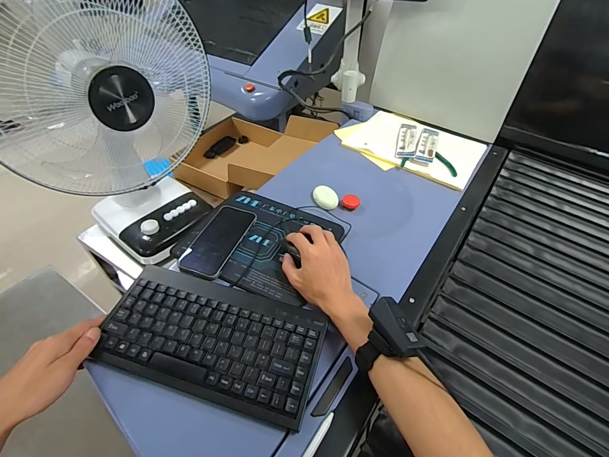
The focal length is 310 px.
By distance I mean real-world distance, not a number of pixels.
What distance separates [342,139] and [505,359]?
60.3cm

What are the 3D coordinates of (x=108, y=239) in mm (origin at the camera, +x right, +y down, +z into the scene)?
(-603, 35, 967)

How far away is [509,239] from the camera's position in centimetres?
62.6

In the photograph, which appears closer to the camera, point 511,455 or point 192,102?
point 511,455

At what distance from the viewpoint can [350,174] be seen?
75.8 centimetres

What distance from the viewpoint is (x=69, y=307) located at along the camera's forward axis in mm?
776

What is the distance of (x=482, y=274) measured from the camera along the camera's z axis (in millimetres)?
547

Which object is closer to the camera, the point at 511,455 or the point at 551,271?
the point at 511,455

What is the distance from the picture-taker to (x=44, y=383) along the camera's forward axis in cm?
34.0

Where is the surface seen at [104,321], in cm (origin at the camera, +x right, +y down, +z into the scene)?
(-27.5, 12.8, 43.4)

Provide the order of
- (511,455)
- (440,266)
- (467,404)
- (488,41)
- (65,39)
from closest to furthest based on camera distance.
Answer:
(511,455) < (467,404) < (440,266) < (65,39) < (488,41)

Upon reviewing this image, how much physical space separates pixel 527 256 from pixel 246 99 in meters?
1.303

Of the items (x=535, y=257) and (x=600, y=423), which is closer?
(x=600, y=423)

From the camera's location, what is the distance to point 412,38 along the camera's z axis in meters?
0.855

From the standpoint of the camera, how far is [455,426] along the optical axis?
0.286m

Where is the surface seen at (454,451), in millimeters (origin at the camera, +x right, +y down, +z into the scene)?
(130, 192, 272)

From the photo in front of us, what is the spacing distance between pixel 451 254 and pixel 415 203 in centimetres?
14.6

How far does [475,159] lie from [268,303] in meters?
0.658

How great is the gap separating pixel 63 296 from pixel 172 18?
2.347ft

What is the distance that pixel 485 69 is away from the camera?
0.803 m

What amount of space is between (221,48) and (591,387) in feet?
6.197

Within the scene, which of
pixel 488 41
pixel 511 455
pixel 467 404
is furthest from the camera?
pixel 488 41

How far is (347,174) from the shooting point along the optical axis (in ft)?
2.485
